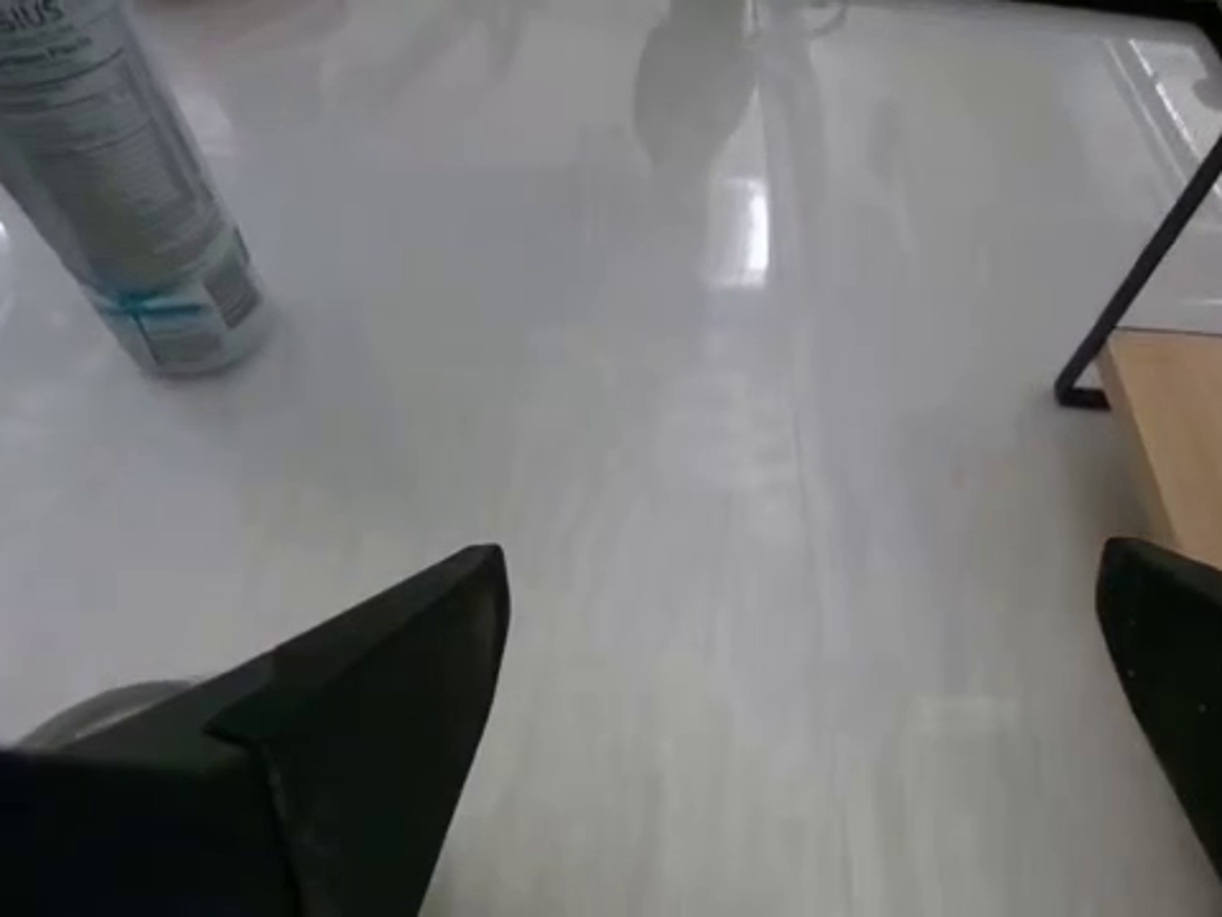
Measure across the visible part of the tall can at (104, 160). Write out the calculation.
True size: about 6.0 cm
Edge pixels: (26, 219), (175, 108)
Size in pixels = sqrt((175 - 26)^2 + (219 - 108)^2) = 186 px
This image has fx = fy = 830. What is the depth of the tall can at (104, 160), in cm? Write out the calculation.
Depth = focal length * true size / size in pixels = 830 * 6.0 / 186 = 26.8 cm
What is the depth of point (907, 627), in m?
0.310
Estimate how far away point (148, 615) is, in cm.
27.8
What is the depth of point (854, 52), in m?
0.540
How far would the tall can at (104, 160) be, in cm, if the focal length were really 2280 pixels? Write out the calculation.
Depth = focal length * true size / size in pixels = 2280 * 6.0 / 186 = 73.5 cm
